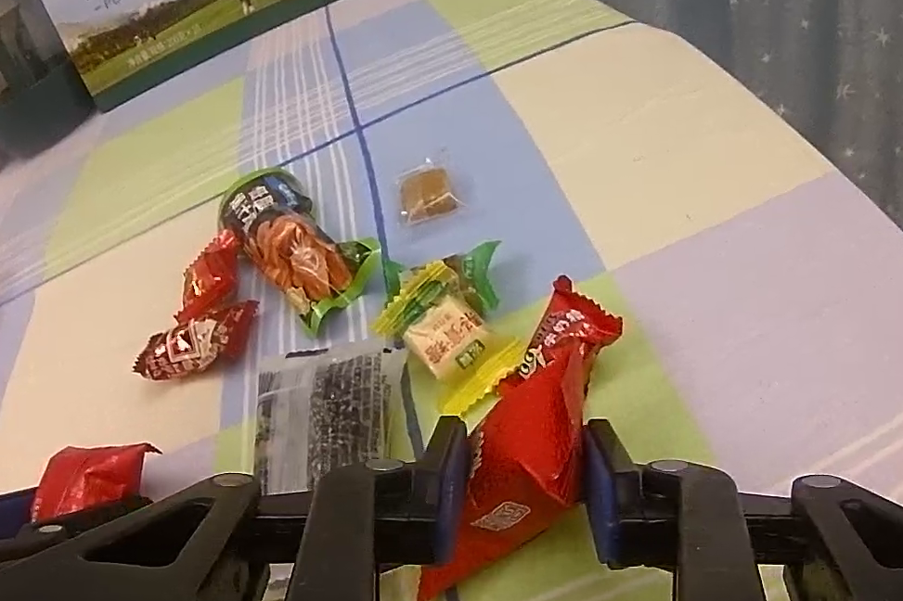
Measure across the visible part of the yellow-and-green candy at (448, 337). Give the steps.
Actual span: about 5.1 cm
Edges: (429, 262), (467, 411)
Span in the image = sqrt((467 - 429)^2 + (411 - 262)^2) = 154 px
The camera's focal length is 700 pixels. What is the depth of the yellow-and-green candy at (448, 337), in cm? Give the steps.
Distance from the camera = focal length * actual span / span in the image = 700 * 5.1 / 154 = 23.2 cm
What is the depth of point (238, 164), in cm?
37.3
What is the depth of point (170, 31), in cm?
53.3
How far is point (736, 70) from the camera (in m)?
1.066
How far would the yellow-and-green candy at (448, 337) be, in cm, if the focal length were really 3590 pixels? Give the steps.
Distance from the camera = focal length * actual span / span in the image = 3590 * 5.1 / 154 = 118.9 cm
